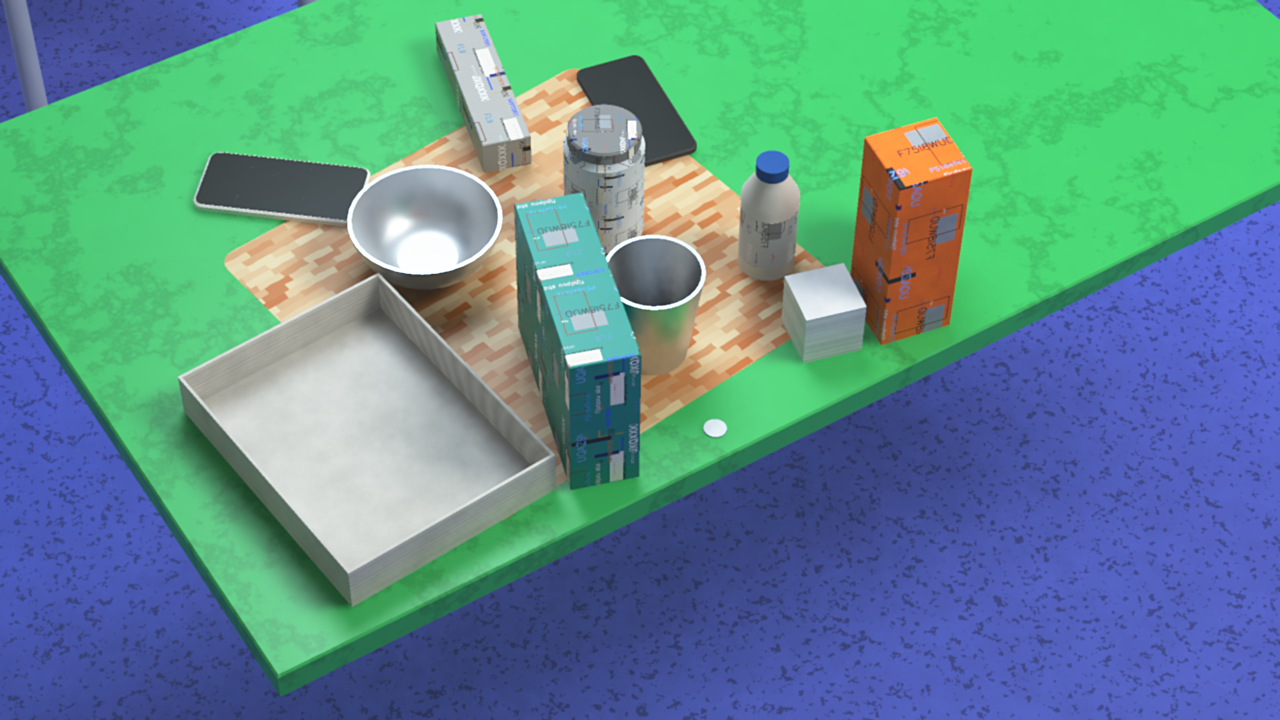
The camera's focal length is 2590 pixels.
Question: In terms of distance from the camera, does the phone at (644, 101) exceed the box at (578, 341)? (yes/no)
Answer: Yes

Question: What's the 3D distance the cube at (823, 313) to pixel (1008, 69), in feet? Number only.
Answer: 1.5

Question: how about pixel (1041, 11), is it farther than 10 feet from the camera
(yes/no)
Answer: No

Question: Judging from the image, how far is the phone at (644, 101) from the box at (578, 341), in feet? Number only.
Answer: 1.6

